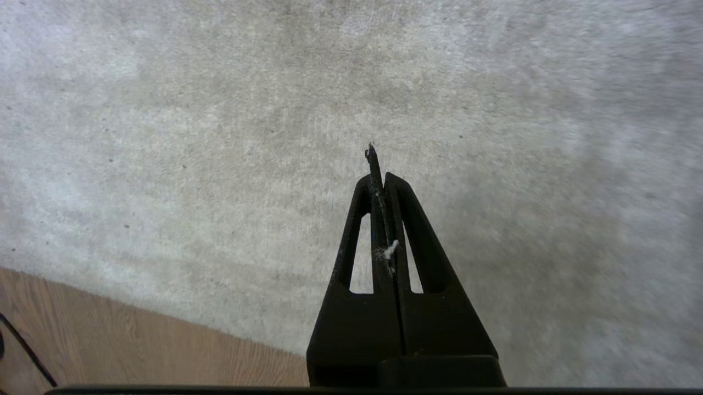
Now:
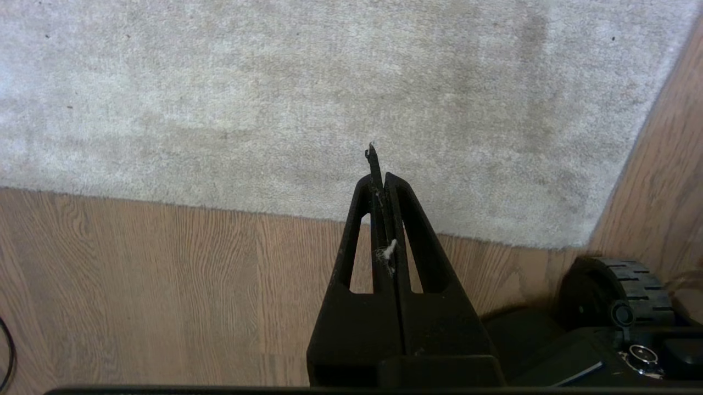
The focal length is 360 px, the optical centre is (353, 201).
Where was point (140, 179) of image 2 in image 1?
[188, 303]
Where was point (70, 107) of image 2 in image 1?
[127, 226]
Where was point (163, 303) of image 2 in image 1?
out of view
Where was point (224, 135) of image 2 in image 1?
[276, 277]
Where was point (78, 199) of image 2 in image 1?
[130, 307]
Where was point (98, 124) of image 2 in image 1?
[151, 245]
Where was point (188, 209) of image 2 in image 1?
[234, 339]
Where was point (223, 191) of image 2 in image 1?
[271, 330]
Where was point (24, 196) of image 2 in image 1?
[85, 296]
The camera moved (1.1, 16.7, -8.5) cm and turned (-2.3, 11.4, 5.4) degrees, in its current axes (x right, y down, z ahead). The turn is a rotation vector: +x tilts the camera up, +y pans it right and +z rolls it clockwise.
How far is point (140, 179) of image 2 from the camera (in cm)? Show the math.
Match in image 1: (188, 303)
Lens distortion: small
With the camera's turn undone = (188, 303) rotated by (2.3, -11.4, -5.4) degrees = (106, 319)
Disparity in y = 319 − 179 = 140 px
Pixels from centre = 319 − 201 = 118 px
Depth = (focal length × move down − pixels from centre × move ahead) ÷ disparity = (360 × 16.7 − 118 × (-8.5)) ÷ 140 = (6012 − (-1003)) ÷ 140 = 7015 ÷ 140 = 50.1 cm
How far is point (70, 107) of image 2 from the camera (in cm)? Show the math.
Match in image 1: (127, 226)
Lens distortion: small
With the camera's turn undone = (127, 226) rotated by (2.3, -11.4, -5.4) degrees = (16, 243)
Disparity in y = 243 − 107 = 136 px
Pixels from centre = 243 − 201 = 42 px
Depth = (focal length × move down − pixels from centre × move ahead) ÷ disparity = (360 × 16.7 − 42 × (-8.5)) ÷ 136 = (6012 − (-357)) ÷ 136 = 6369 ÷ 136 = 46.8 cm
